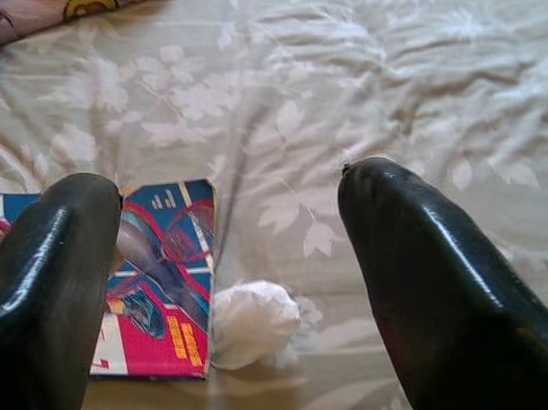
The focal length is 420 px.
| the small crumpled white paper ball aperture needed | 2.4 inches |
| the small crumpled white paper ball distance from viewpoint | 11.0 inches |
